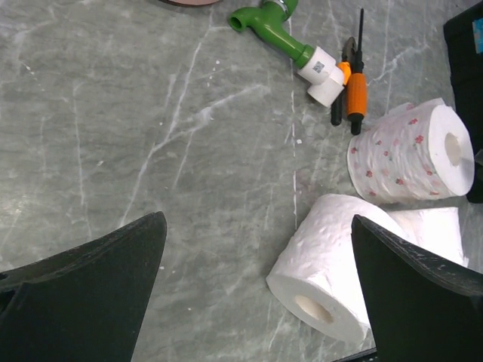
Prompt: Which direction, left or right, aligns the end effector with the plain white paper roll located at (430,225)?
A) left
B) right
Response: B

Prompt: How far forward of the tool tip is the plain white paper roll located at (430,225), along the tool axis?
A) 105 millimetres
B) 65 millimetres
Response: A

